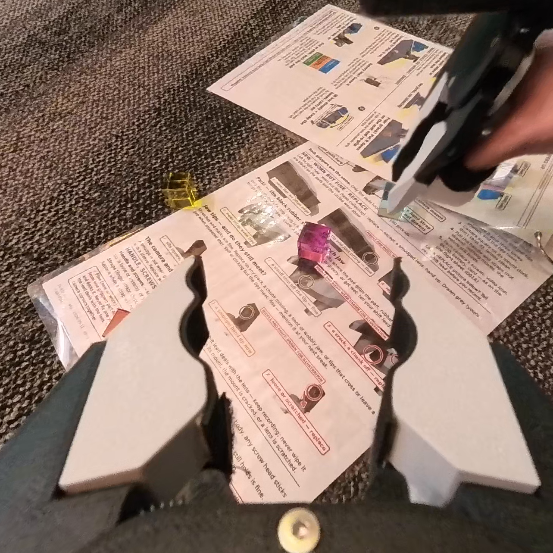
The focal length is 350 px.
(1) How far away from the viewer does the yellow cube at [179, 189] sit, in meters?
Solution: 0.354 m
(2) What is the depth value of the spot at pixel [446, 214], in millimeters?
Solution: 348 mm
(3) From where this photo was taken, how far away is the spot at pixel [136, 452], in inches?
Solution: 2.5 in
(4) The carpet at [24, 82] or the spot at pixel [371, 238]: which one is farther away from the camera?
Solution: the carpet at [24, 82]
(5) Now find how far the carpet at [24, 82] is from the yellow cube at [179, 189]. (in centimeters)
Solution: 31.4 cm
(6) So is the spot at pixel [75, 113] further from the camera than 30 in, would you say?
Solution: no
